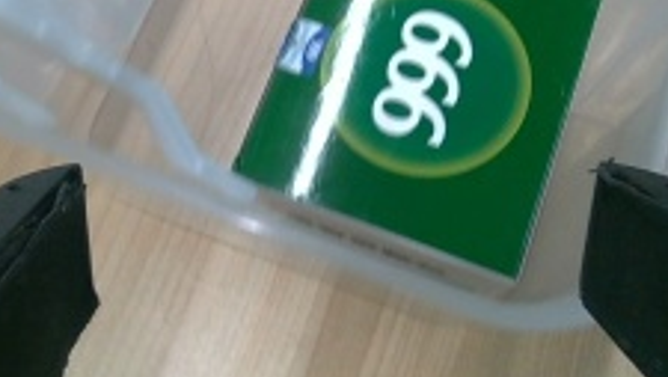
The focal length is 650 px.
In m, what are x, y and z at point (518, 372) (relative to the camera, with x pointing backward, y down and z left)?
(-0.227, 0.062, -0.061)

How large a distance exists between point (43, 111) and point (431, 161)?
17.2cm

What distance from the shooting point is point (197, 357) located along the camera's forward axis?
0.752ft

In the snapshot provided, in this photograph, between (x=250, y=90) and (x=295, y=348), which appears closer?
(x=295, y=348)

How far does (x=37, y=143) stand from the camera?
25.1 cm

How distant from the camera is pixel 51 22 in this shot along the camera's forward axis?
26.6 centimetres

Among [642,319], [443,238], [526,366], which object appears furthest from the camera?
[526,366]

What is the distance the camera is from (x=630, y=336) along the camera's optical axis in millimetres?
94

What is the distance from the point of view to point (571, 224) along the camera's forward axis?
24.1 centimetres

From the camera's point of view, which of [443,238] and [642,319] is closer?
[642,319]

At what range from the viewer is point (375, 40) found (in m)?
0.172

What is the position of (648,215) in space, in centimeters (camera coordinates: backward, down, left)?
(-8.8, 0.3, -4.1)

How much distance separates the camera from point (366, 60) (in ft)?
0.559

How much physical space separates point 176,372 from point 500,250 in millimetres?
129

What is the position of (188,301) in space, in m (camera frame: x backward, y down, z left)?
(-0.234, 0.041, 0.054)

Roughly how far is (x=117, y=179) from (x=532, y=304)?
6.31 inches

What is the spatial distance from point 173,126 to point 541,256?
146mm

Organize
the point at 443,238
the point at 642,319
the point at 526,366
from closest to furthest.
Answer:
the point at 642,319
the point at 443,238
the point at 526,366

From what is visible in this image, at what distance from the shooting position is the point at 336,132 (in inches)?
6.52

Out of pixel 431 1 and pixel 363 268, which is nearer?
pixel 431 1

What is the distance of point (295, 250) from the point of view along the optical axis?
23.9 centimetres

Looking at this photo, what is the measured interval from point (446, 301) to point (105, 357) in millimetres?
124
